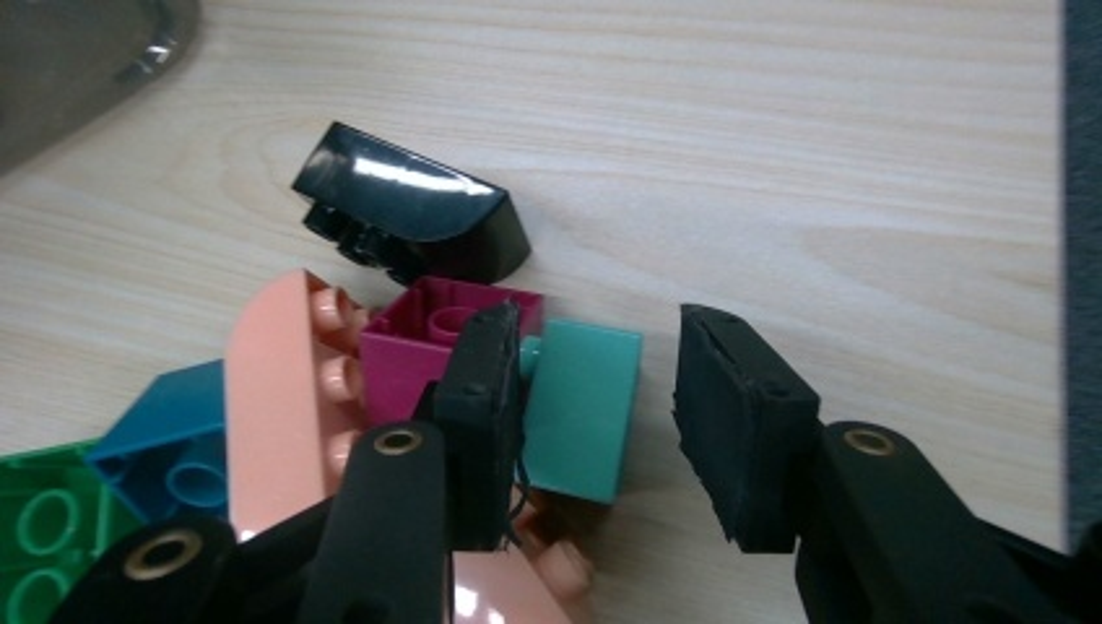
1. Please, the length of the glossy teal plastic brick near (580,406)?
1.1 in.
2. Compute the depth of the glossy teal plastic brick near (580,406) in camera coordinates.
3.5 in.
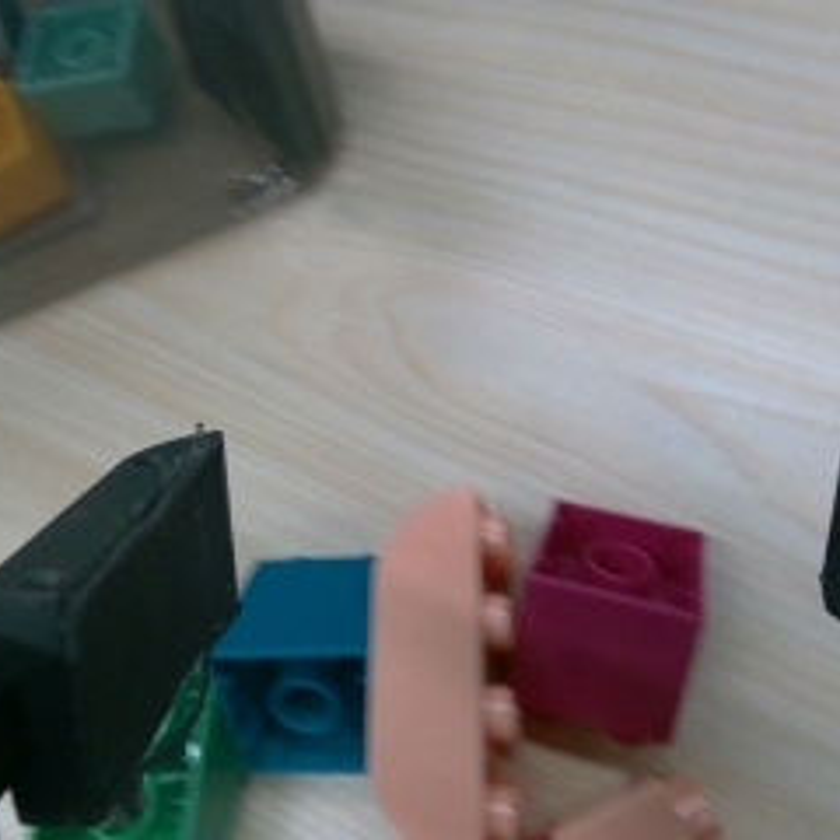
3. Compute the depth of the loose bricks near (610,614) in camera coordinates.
5.2 in.
